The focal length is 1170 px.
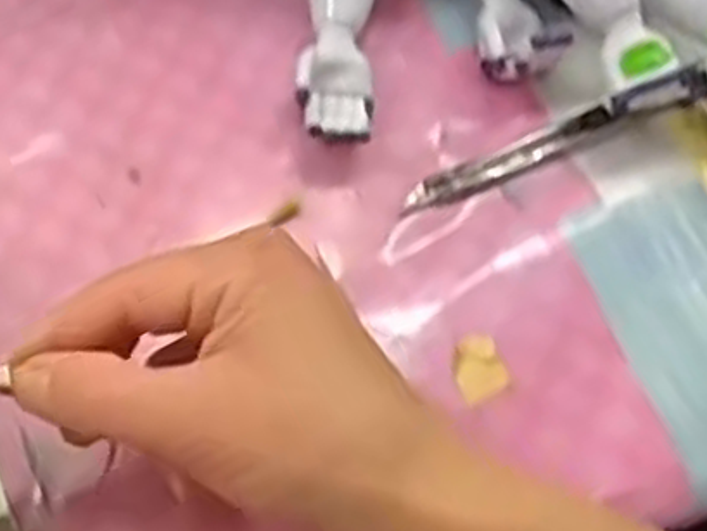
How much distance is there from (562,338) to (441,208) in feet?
0.198

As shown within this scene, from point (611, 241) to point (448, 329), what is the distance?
0.069 metres

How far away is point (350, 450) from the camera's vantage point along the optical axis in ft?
0.921

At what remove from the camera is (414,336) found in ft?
1.283

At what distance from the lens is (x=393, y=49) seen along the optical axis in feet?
1.494

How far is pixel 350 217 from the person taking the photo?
16.32 inches

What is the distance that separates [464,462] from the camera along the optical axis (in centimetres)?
29.1

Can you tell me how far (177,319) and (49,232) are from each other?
0.106 metres

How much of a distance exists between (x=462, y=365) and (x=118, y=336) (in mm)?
128

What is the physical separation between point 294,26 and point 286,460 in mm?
219

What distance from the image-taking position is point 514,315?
0.401m

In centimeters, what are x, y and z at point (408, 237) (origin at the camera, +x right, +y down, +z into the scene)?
(1.7, -0.9, 41.4)

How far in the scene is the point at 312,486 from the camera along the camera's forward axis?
0.281 m

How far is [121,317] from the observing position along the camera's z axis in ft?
0.999

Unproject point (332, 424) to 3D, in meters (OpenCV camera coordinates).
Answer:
(-0.006, 0.038, 0.282)

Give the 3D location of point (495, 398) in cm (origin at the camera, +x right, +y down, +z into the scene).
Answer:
(4.4, 4.3, 38.9)

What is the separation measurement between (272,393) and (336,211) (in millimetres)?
141

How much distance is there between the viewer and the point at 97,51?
1.407ft
